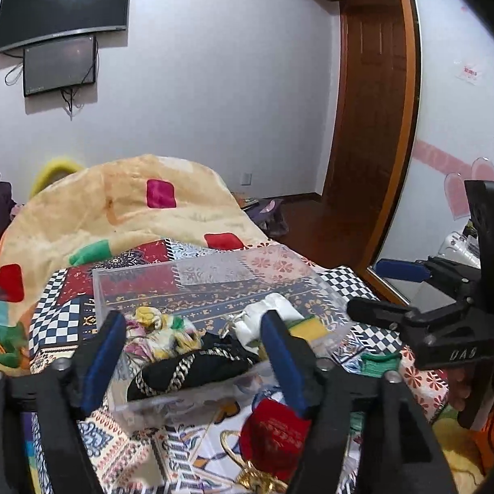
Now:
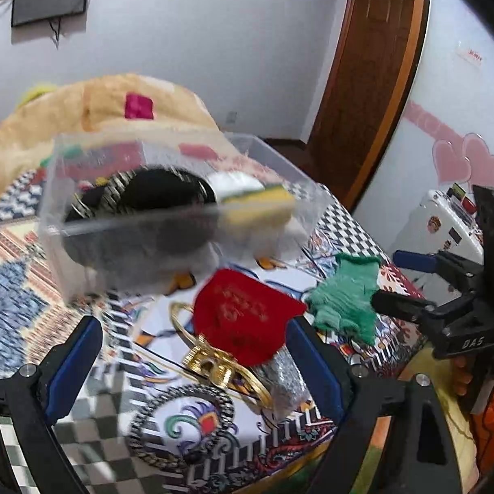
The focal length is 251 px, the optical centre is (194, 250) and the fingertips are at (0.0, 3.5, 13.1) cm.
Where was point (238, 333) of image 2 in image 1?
[277, 460]
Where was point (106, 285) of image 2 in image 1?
[163, 420]
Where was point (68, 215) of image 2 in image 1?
[133, 394]
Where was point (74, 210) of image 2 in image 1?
[139, 390]
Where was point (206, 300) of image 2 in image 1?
[251, 430]
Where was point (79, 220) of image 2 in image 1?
[145, 398]
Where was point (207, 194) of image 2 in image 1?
[253, 362]
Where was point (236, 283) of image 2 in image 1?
[275, 417]
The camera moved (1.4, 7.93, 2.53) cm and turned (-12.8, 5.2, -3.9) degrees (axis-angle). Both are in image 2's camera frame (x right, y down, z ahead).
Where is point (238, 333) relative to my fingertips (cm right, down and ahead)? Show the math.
Match in image 1: (277, 460)
Lens distortion: too large to triangulate
Depth by eye ≈ 14.4 cm
Right of the camera ≈ 2.6 cm
Down from the camera ≈ 5.0 cm
Offset = (right, down, depth) - fingertips = (2.6, 5.0, 14.4) - (0.0, 3.5, 13.1) = (2.6, 1.5, 1.3) cm
Is that point where the fingertips would close? maybe
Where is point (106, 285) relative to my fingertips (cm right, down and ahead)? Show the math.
Match in image 1: (163, 420)
Lens distortion: too large to triangulate
Depth by eye ≈ 18.5 cm
Right of the camera ≈ -6.9 cm
Down from the camera ≈ 2.7 cm
Offset = (right, down, depth) - fingertips = (-6.9, 2.7, 18.5) - (0.0, 3.5, 13.1) = (-6.9, -0.8, 5.4) cm
Is that point where the fingertips would close? no
